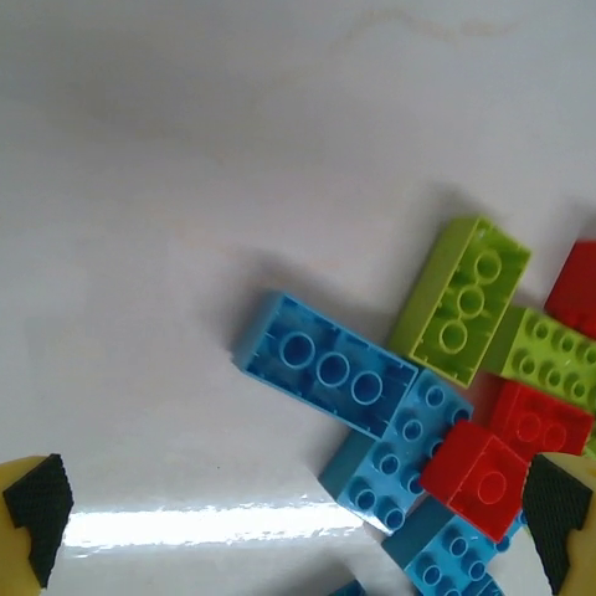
Operator: How big is the gap between the gripper tips and the blue lego seen at 325,366?
Robot: The straight-line distance between the gripper tips and the blue lego seen at 325,366 is 9.2 centimeters.
Operator: How far does the hand need to go straight ahead to be even with the lime lego seen at 462,298?
Robot: The approach-axis offset between the TCP and the lime lego seen at 462,298 is 11.3 centimeters.
Operator: How far do I need to slide sideways to line up with the lime lego seen at 462,298?
Robot: I need to move sideways to line up with the lime lego seen at 462,298, and the move is 7.1 centimeters right.
